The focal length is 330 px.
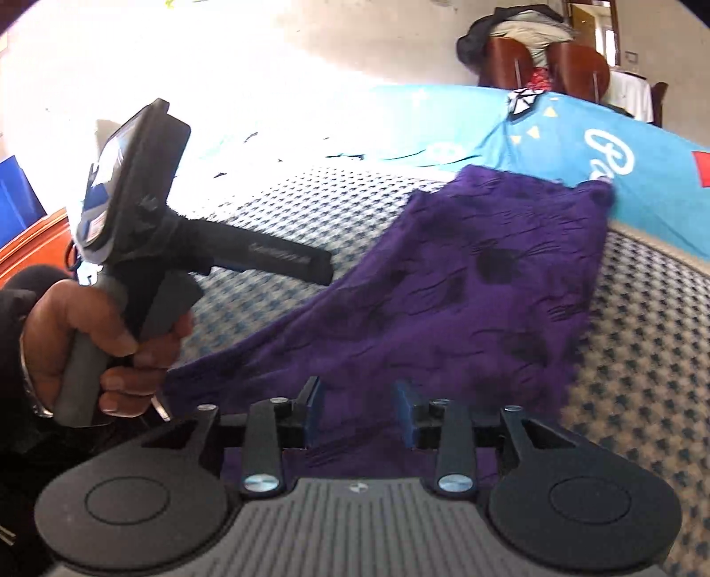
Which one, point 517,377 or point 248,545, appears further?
point 517,377

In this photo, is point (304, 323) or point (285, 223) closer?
point (304, 323)

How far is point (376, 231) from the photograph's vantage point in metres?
0.419

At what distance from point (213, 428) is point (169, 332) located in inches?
5.37

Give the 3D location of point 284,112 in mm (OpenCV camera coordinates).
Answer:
(-202, -541, 782)

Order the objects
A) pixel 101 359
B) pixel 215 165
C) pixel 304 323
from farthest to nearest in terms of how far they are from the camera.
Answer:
pixel 215 165 → pixel 304 323 → pixel 101 359

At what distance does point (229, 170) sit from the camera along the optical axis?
77.0 cm

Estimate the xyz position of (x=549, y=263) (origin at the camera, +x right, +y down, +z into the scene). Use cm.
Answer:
(16.1, -3.7, 24.2)

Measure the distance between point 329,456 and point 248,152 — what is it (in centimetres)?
84.9

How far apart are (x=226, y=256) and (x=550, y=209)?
12.71 inches

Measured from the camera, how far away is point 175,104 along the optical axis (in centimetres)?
88.8

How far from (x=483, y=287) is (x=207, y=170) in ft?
2.550

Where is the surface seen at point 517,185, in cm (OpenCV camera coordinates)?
(21.1, -16.2, 37.9)

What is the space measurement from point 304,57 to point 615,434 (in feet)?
4.839

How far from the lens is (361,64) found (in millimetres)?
1194

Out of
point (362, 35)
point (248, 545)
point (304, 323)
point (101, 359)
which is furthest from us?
point (362, 35)

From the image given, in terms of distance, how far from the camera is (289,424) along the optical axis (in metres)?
0.088

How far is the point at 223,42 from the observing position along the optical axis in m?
0.850

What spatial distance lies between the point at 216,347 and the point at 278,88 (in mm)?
1222

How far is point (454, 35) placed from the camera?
1.316 meters

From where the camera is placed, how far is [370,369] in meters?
0.237

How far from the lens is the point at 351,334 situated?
10.33 inches
